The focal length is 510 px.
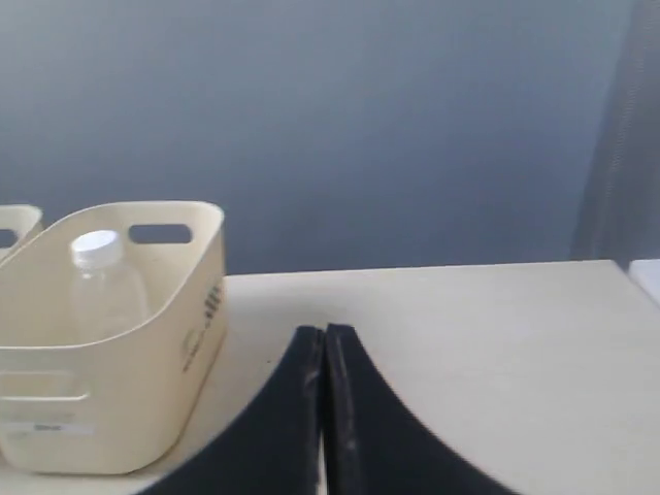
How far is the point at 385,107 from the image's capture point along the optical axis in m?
0.92

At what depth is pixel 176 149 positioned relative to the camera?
0.96 meters

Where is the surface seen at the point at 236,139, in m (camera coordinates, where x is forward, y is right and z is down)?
(0.953, -0.172, -0.162)

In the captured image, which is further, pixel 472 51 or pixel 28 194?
pixel 28 194

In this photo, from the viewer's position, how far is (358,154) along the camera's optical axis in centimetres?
96.3

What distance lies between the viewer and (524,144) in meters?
0.96

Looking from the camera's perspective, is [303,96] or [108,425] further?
[303,96]

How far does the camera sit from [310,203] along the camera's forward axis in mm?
1009

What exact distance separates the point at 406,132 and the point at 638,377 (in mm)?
555

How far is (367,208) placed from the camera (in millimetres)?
1014

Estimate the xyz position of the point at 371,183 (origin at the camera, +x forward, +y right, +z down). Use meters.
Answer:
(0.989, 0.084, -0.084)

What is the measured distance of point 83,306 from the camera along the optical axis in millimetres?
520

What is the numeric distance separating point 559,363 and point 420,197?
19.32 inches

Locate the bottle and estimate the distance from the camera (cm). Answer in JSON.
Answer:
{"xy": [102, 283], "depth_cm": 51.0}

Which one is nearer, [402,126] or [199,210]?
[199,210]

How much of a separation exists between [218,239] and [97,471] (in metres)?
0.25

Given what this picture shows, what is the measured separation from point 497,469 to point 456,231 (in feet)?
2.08

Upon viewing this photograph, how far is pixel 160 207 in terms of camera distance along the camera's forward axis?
2.031 ft
